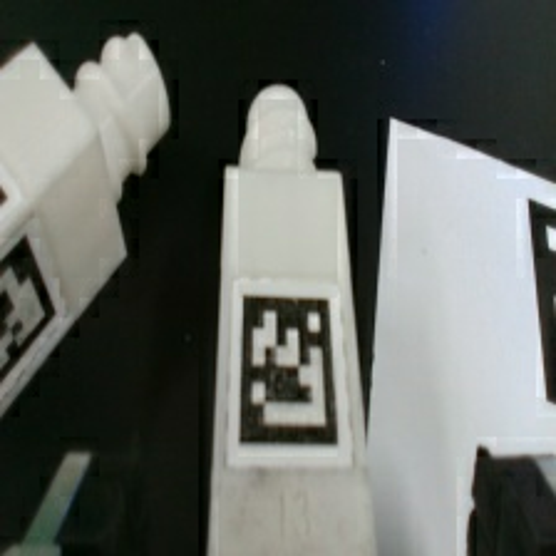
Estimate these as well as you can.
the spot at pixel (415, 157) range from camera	15.2cm
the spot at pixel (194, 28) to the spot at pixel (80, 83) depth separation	5.1cm
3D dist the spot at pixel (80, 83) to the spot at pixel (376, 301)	9.9cm
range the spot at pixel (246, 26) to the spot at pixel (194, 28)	2.2cm
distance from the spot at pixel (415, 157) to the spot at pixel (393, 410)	6.3cm
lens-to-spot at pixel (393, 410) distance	11.5cm
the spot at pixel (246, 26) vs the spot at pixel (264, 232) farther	The spot at pixel (246, 26)
